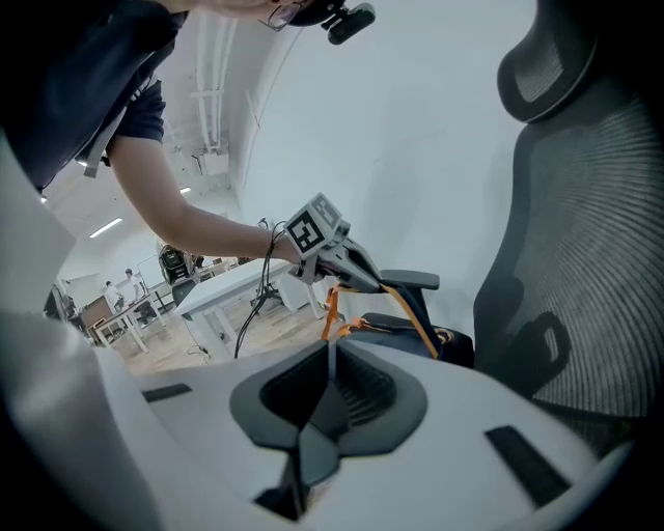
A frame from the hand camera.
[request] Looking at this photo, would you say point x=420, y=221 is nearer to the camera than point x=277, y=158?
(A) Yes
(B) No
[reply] A
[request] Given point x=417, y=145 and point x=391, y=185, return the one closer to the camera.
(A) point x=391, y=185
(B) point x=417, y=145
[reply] B
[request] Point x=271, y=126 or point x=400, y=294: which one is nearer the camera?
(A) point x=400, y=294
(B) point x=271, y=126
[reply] A
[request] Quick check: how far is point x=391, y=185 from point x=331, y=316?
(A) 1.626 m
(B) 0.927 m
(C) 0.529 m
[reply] C
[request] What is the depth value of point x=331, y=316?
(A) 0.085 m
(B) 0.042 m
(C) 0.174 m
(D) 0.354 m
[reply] D
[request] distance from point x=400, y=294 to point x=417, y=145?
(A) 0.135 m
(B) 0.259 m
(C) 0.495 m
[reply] C
